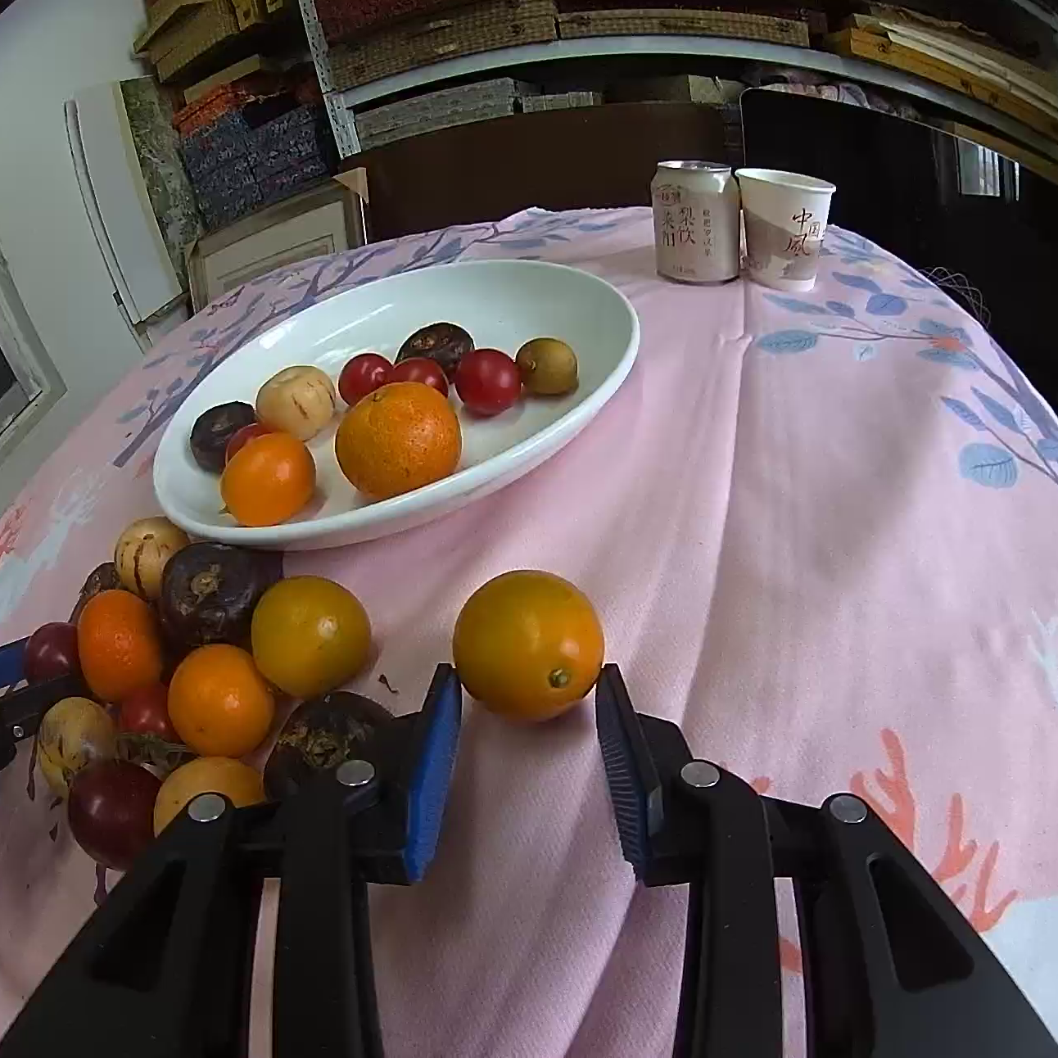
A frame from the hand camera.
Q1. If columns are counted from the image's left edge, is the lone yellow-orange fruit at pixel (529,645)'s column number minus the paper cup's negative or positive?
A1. negative

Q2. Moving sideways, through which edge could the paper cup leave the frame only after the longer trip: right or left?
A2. left

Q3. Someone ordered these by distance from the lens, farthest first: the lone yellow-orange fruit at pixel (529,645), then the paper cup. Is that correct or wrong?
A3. wrong

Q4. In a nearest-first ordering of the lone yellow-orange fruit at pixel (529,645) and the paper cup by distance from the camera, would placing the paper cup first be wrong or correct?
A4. wrong

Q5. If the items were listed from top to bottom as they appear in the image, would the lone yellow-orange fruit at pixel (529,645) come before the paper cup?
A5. no

